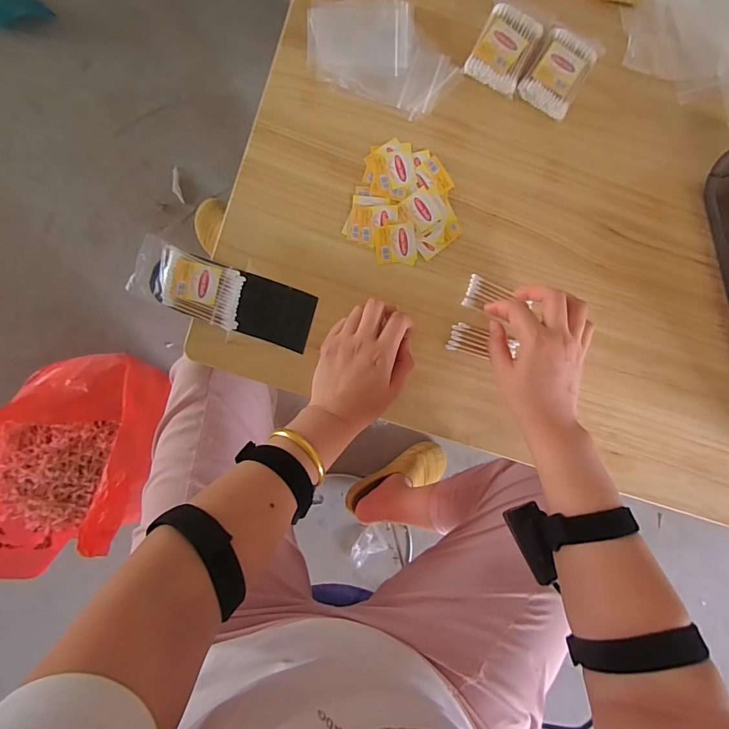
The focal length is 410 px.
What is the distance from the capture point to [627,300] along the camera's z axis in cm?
44.7

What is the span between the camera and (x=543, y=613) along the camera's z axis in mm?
438

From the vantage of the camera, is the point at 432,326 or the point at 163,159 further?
the point at 163,159

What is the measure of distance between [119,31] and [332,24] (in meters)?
0.728

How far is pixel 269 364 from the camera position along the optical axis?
0.439 metres

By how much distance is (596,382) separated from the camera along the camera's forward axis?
17.78 inches

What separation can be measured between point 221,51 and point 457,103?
28.01 inches

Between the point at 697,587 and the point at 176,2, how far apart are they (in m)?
1.824

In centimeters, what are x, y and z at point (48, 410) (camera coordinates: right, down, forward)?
(-50.4, 7.3, 65.5)

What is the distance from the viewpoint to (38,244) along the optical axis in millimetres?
878

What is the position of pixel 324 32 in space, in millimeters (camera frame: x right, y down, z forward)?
(-41, -343, 424)

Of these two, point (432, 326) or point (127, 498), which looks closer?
point (432, 326)

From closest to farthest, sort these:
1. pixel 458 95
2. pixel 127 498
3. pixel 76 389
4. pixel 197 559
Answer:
1. pixel 197 559
2. pixel 458 95
3. pixel 127 498
4. pixel 76 389

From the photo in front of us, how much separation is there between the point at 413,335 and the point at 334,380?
0.337ft

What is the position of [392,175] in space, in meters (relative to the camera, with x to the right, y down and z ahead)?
(0.030, -0.200, 0.434)

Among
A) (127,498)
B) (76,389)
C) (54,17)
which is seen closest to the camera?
(127,498)

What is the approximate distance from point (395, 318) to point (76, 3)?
3.400 feet

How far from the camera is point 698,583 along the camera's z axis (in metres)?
1.033

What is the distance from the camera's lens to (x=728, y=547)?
1.009m

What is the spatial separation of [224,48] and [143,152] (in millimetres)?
279

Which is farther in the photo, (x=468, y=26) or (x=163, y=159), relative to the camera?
(x=163, y=159)

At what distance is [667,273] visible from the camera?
1.463 feet

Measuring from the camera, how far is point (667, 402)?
45.3 cm
